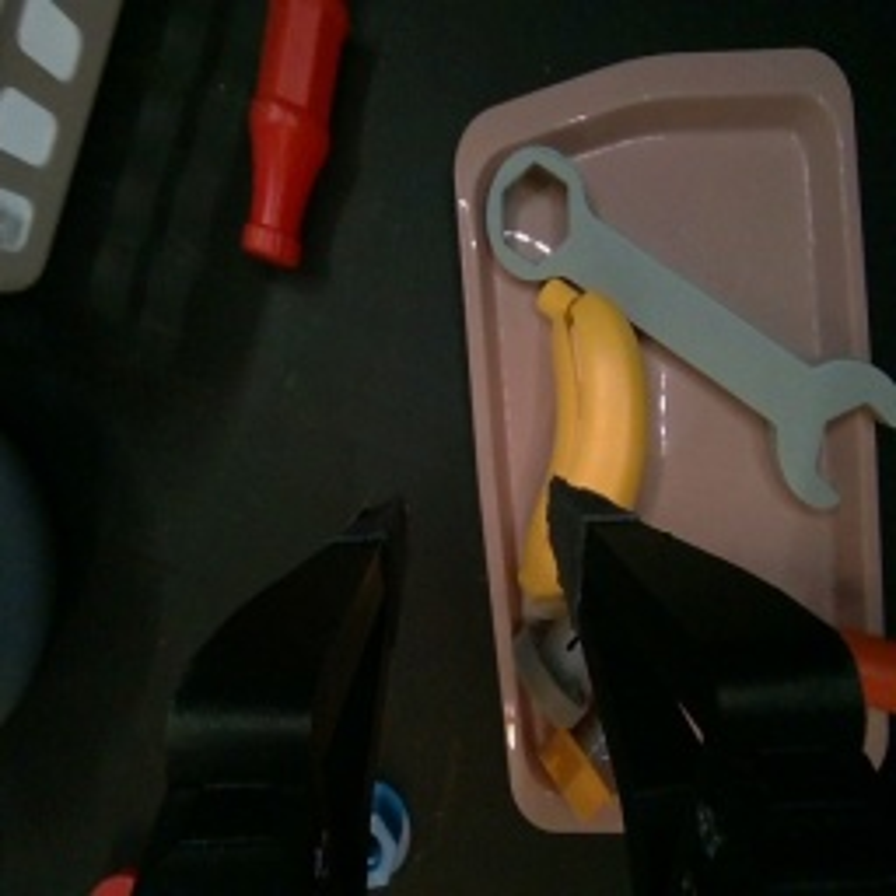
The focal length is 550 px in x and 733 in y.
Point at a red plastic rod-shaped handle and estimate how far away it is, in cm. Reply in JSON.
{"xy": [302, 127], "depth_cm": 19.9}
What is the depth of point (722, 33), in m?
0.210
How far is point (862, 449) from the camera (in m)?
0.207
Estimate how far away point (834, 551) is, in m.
0.213
